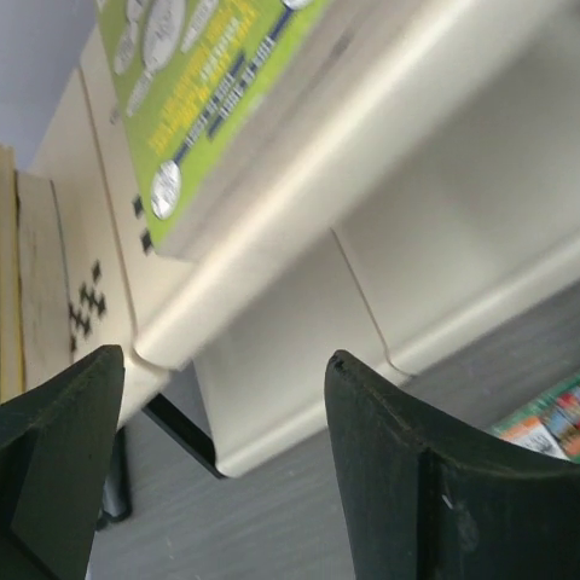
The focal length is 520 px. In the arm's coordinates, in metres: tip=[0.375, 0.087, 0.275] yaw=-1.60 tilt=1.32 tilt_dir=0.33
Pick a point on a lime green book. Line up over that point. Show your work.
Lime green book: pixel (204, 54)
Where the gripper would land: (563, 394)
Offset right in the picture: about -0.012 m
Offset up in the picture: about 0.113 m
Picture right, in the arm's axes = (cos(yaw), sin(yaw)) = (cos(-1.60), sin(-1.60)) = (-0.029, -1.000)
Picture up, in the arm's axes = (-sin(yaw), cos(yaw)) = (1.000, -0.029)
Move = offset right * picture right + offset up * picture up = -0.012 * (-0.029, -1.000) + 0.113 * (1.000, -0.029) = (0.113, 0.009) m
Target = tip + move = (0.375, 0.087) + (0.113, 0.009) = (0.488, 0.096) m
Length of the move = sqrt(0.113^2 + 0.009^2) = 0.113 m
Lined up to begin with (within 0.02 m)? 0.113 >= 0.02, so no
